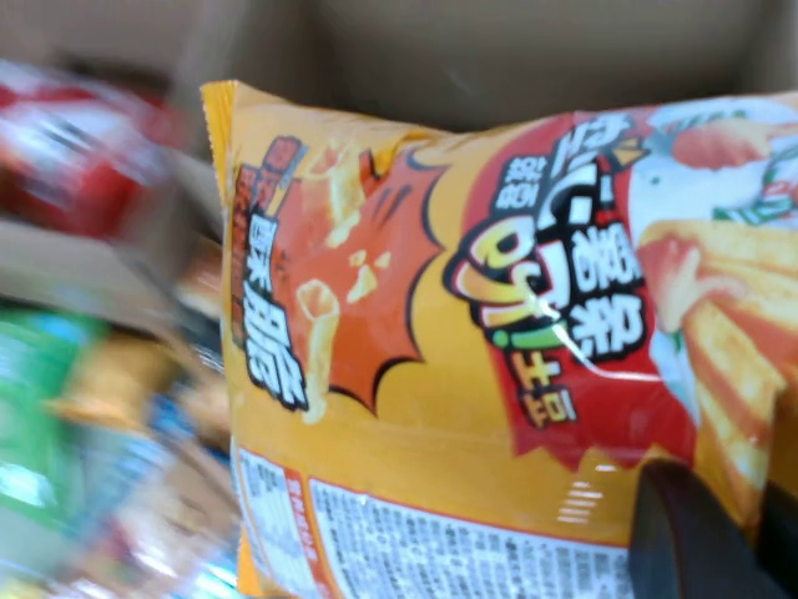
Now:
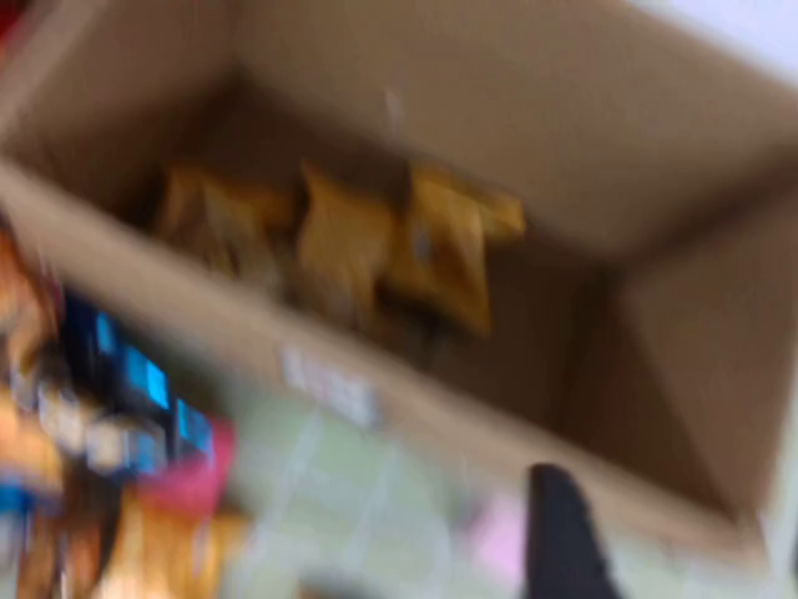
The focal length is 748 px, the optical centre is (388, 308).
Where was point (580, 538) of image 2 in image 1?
on the gripper
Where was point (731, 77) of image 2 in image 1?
out of view
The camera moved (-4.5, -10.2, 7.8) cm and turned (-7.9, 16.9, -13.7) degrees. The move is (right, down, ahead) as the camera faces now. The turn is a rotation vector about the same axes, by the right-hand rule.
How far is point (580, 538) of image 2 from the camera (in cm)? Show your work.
Same point in image 1: it moves with the camera, so can't triangulate
Estimated depth: about 9.1 cm
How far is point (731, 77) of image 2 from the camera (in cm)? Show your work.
Same point in image 1: out of view, so can't triangulate
Estimated depth: about 29.9 cm
